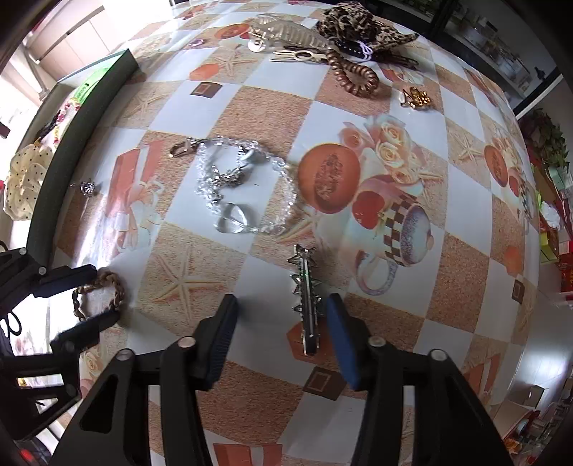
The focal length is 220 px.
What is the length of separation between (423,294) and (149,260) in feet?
0.604

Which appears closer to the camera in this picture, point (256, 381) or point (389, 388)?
point (389, 388)

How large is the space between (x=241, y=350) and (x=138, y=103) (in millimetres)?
238

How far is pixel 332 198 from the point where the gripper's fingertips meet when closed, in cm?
7.2

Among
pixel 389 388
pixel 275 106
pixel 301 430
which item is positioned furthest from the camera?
pixel 275 106

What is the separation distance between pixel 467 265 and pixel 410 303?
6.4 centimetres

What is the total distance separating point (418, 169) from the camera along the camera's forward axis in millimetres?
137

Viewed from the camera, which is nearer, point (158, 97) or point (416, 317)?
point (416, 317)

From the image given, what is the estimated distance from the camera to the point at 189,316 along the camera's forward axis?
0.122 metres

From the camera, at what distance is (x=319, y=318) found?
0.122 meters

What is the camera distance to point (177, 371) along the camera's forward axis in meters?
0.059

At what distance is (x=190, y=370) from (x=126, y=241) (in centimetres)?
11.3

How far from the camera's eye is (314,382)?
11.5 cm

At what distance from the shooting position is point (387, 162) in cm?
13.8

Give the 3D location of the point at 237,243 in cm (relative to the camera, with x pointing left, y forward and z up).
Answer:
(2.6, 12.9, 0.0)

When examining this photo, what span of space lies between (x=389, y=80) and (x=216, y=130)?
0.176m

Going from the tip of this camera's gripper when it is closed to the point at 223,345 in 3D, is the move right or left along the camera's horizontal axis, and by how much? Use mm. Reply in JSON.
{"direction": "left", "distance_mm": 26}

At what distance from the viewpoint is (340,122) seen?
14.3cm

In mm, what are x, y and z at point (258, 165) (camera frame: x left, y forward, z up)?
(15, 137, 52)

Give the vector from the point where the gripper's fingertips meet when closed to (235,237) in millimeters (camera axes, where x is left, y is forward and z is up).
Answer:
(28, 0, 41)

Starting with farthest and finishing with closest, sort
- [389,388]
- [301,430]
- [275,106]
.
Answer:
[275,106]
[301,430]
[389,388]

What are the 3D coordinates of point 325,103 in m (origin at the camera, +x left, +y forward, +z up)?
(-0.035, 0.146, 0.112)

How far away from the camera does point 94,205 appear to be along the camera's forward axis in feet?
0.443

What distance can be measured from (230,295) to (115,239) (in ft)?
0.330

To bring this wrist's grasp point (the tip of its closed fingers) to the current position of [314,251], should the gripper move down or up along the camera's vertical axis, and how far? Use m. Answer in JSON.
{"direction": "up", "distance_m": 0.032}

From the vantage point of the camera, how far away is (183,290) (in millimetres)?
125

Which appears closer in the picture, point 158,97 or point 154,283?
point 154,283
